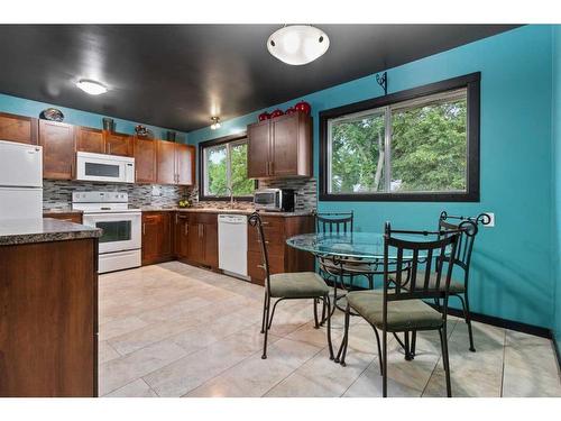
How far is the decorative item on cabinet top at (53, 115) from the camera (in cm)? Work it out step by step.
Endpoints: (39, 114), (64, 117)
True size ≈ 34.3 cm
Apparent size = √((64 - 39)² + (117 - 114)²) = 25 px
Focal length ≈ 280 px
Distance from the camera = focal length × true size / apparent size = 280 × 34.3 / 25 = 384.2 cm
